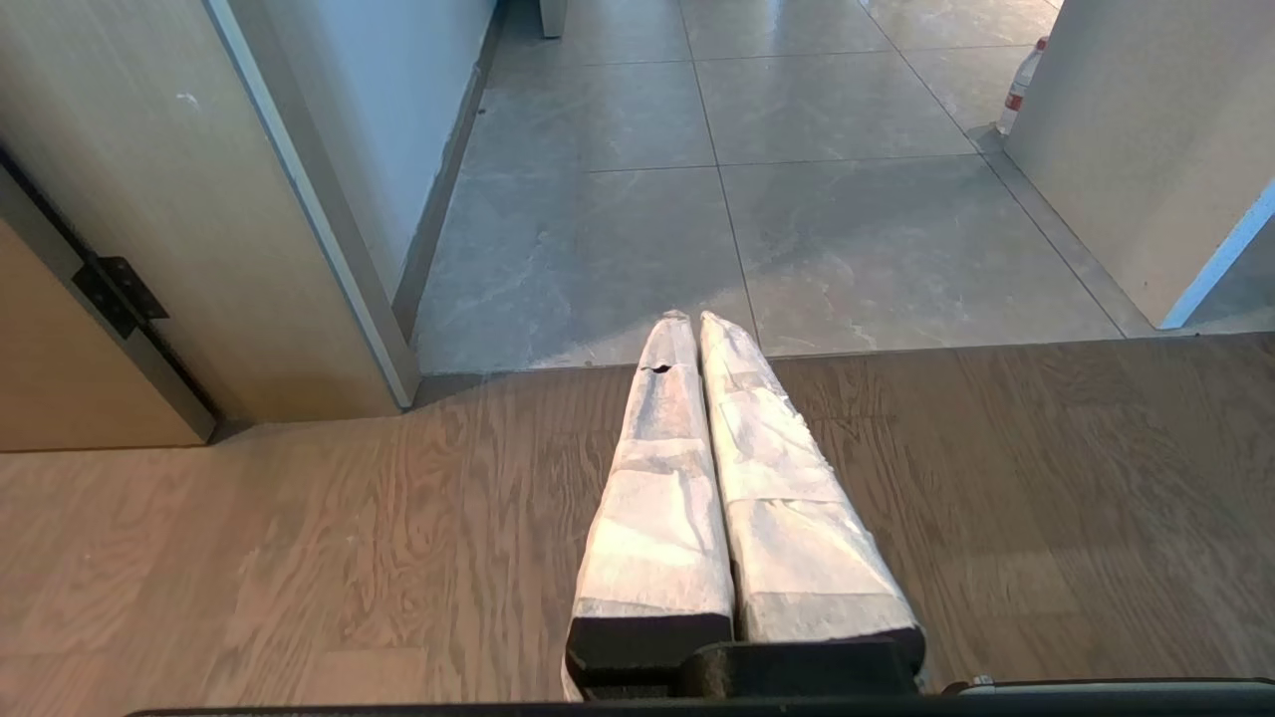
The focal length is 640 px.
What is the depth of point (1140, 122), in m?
1.066
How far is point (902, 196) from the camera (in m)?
1.353
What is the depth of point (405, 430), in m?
0.963
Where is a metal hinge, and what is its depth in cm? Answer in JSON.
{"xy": [117, 292], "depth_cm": 79.0}
